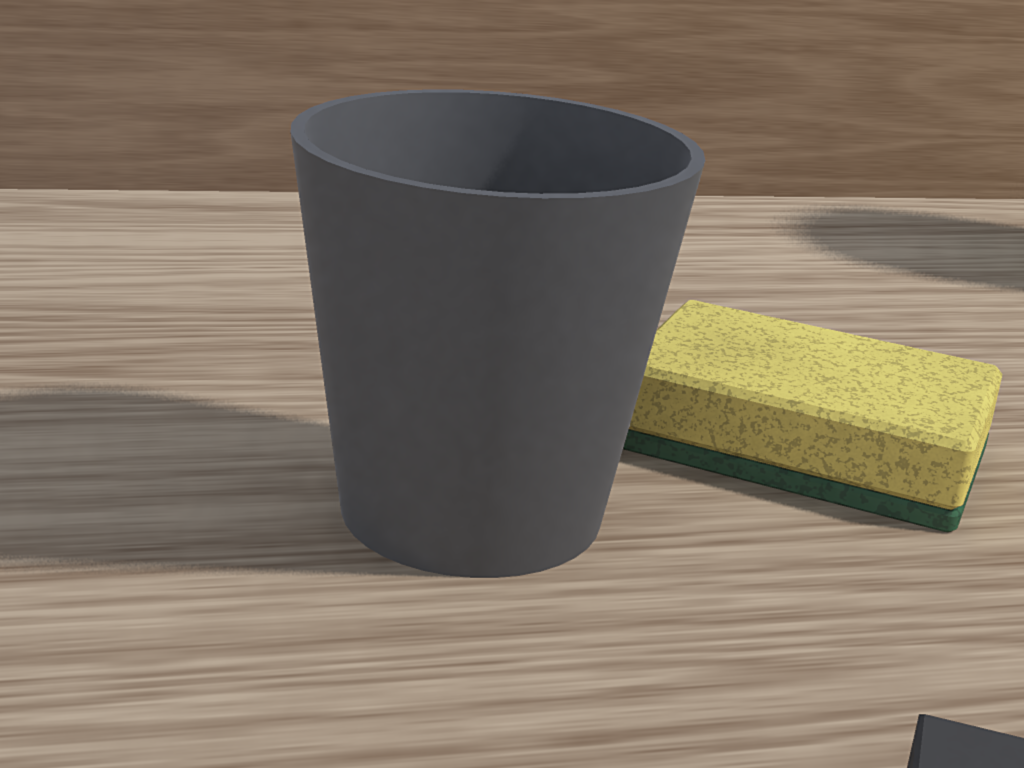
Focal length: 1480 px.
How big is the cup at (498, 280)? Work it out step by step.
Physical size ~ 12.0 cm
Edge pixels: (498, 92), (498, 577)
Size in the image = 577 - 92 = 485 px
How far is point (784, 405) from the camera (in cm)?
37.9
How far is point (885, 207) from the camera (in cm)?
64.4
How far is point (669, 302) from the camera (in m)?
0.513
